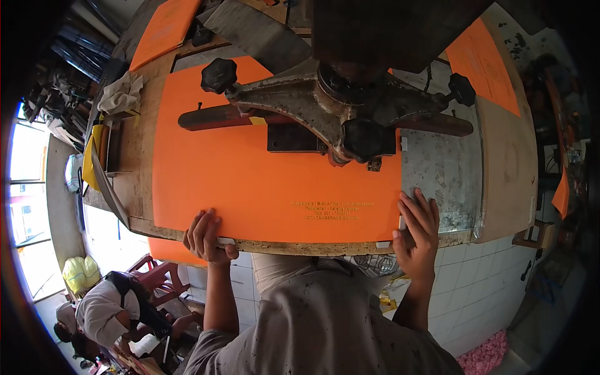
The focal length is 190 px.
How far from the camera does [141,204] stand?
13.06 inches

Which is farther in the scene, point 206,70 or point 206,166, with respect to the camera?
point 206,166

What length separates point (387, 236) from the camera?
318 millimetres

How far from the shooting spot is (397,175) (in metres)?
0.315

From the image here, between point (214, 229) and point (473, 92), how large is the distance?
1.388ft

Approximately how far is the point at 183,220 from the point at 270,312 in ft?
0.797

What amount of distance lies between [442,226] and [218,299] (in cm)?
51.7

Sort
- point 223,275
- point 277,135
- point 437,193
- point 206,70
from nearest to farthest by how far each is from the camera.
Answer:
1. point 206,70
2. point 277,135
3. point 437,193
4. point 223,275

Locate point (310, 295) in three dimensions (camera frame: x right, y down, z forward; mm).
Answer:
(10, 227, 354)

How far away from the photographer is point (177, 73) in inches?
12.62

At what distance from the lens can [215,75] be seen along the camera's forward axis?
0.130 m

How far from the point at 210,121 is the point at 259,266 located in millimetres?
474

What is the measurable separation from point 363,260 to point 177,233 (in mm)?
516

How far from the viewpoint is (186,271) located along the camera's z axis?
1.241m

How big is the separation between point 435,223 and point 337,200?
0.197 metres

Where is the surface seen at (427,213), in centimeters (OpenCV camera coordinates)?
(22.2, 4.9, 29.5)

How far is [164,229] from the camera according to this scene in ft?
1.087

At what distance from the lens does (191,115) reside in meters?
0.241

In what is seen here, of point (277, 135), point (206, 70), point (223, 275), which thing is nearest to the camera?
point (206, 70)

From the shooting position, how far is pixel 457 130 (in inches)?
9.39

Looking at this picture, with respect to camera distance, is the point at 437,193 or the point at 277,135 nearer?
the point at 277,135

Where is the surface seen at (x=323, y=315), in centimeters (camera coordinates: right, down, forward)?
(2.9, 21.0, 26.0)
